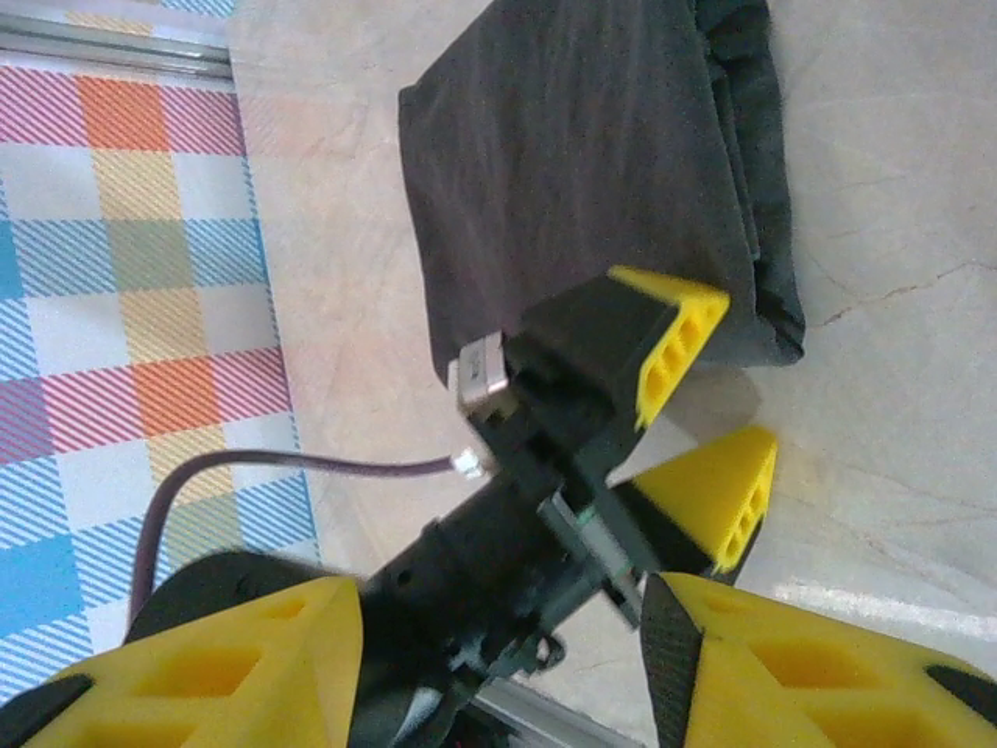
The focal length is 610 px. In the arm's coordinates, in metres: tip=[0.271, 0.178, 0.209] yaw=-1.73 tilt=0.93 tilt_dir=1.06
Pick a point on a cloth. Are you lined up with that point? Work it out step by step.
Cloth: at (589, 136)
Going straight down, the gripper lands at: (944, 409)
Error right in the picture ≈ -0.145 m
Error up in the picture ≈ 0.112 m
Picture right, in the arm's axes = (cos(yaw), sin(yaw)) = (cos(-1.73), sin(-1.73)) = (-0.159, -0.987)
Picture up, in the arm's axes = (-sin(yaw), cos(yaw)) = (0.987, -0.159)
Move = error right · picture right + error up · picture up = -0.145 · (-0.159, -0.987) + 0.112 · (0.987, -0.159) = (0.134, 0.125) m
New position = tip + move = (0.271, 0.178) + (0.134, 0.125) = (0.405, 0.303) m
Length of the move = √(0.134² + 0.125²) = 0.183 m
Lined up (within 0.02 m)? 0.183 ≥ 0.02, so no
